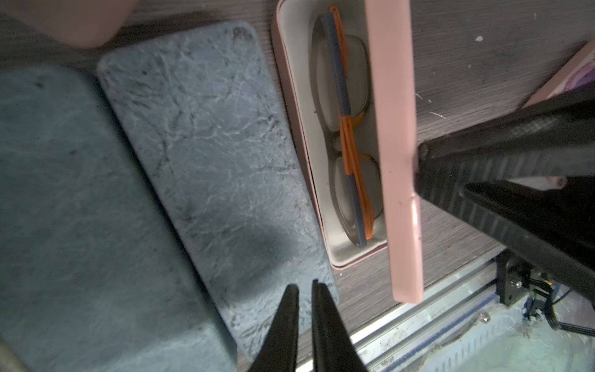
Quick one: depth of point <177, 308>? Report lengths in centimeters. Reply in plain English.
Measured from the camera, point <177, 308> is 9.4 cm away.
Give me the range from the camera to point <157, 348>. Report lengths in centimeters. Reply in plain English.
In this image, the depth of point <157, 348> is roughly 9.4 cm.
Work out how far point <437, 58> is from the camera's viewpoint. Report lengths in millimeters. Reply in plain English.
The camera sees point <437, 58> at a depth of 169 mm.
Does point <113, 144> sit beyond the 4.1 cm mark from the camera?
Yes
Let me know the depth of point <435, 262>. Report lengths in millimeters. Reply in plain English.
Relative to the camera, point <435, 262> sits at a depth of 212 mm.
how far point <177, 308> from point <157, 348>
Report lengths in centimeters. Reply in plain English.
A string stretched from point <177, 308> to point <157, 348> would measure 1.9 cm.
